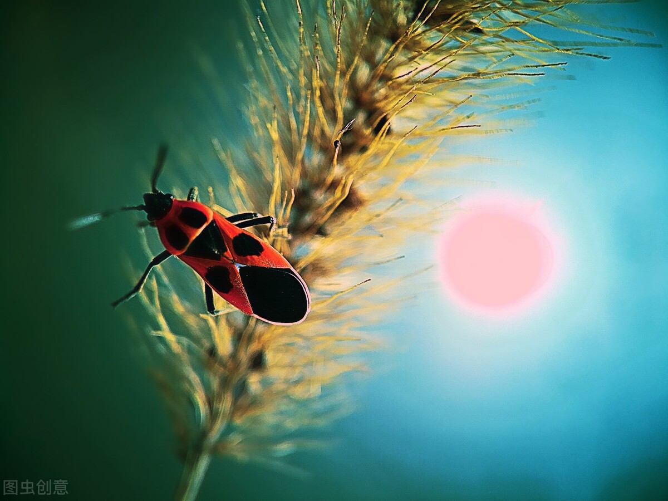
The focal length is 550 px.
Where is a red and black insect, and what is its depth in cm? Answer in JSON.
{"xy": [221, 254], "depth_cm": 3.4}
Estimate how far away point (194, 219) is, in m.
0.03
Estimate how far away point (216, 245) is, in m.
0.03
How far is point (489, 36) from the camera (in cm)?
3.5
